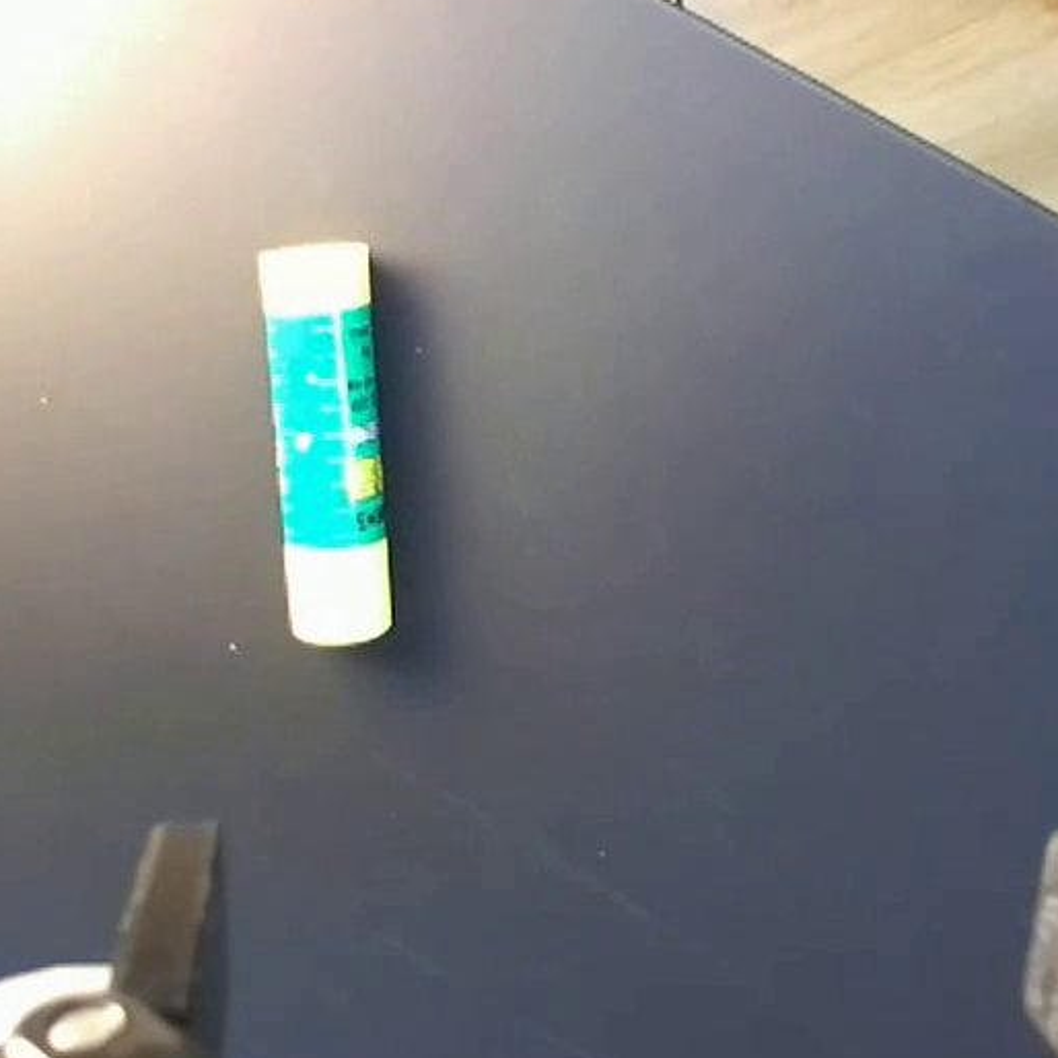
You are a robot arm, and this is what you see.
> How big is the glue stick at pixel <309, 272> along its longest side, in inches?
Based on the photo, the length of the glue stick at pixel <309, 272> is estimated at 4.6 inches.
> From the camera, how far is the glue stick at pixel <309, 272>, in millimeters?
The estimated depth of the glue stick at pixel <309, 272> from the camera is 421 millimeters.
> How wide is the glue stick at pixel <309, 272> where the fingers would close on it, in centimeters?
The real width of the glue stick at pixel <309, 272> is roughly 2.9 centimeters.
